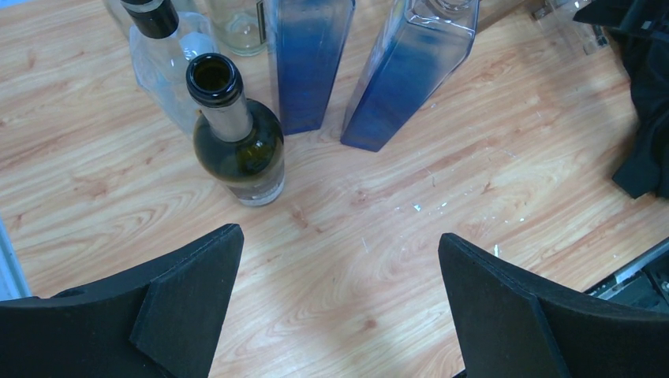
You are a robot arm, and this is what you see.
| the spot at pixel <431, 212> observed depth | 0.491m |
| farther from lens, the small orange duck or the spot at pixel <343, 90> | Not found |
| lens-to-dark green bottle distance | 0.251m |
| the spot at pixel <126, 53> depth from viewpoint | 0.460m |
